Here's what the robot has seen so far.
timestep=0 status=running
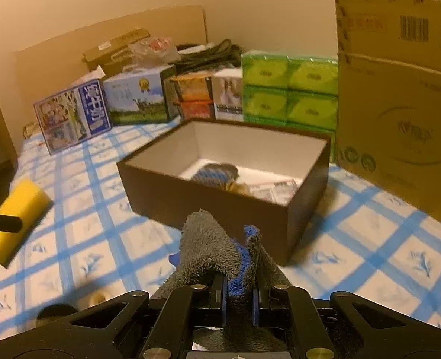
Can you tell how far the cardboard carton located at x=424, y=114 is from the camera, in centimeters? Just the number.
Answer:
37.3
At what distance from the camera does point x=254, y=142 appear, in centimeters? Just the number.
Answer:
60.9
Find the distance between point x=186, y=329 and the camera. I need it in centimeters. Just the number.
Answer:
6.8
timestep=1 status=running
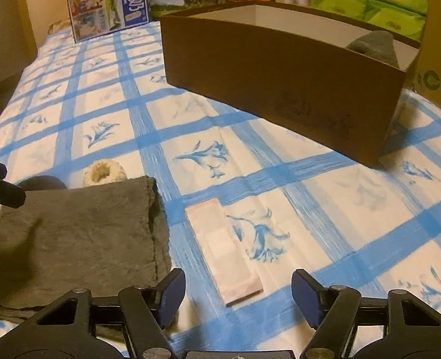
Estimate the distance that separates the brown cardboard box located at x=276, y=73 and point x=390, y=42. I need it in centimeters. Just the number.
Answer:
16.9
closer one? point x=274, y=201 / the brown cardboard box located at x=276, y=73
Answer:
point x=274, y=201
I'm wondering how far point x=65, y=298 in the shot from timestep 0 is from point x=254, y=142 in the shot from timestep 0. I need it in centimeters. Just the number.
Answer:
49.0
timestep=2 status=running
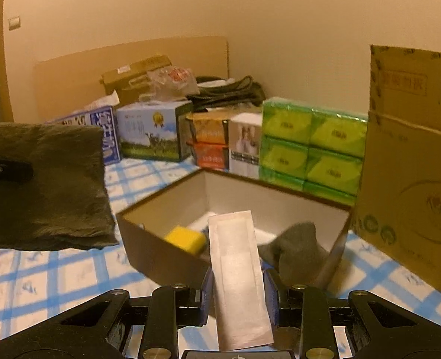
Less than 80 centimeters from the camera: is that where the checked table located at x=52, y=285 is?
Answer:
yes
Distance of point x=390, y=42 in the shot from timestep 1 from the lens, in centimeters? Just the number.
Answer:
28.2
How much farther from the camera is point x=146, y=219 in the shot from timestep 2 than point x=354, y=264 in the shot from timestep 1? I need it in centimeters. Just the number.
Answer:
32.9
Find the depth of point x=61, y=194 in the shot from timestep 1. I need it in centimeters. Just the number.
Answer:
23.2
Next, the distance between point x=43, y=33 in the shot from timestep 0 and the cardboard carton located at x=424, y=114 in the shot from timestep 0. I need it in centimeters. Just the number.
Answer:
196.1
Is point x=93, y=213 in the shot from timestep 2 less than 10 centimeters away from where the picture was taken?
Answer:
no
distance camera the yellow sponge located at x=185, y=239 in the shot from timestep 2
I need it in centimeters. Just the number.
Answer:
50.2
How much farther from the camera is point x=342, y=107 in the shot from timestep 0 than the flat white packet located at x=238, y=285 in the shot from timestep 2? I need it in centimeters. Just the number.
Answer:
41.7
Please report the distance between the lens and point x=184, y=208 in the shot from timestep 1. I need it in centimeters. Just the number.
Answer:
24.4
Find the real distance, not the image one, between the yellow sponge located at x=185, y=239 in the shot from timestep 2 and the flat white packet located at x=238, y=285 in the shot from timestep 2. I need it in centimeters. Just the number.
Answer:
37.7
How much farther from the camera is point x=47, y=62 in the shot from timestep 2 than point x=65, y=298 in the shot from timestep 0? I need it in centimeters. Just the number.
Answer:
99.7
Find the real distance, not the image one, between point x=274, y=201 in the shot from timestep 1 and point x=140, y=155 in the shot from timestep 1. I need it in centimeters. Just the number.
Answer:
15.5
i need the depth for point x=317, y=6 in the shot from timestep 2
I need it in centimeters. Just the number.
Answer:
108.0
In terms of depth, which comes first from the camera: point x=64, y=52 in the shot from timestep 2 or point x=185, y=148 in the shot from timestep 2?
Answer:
point x=185, y=148 in the shot from timestep 2
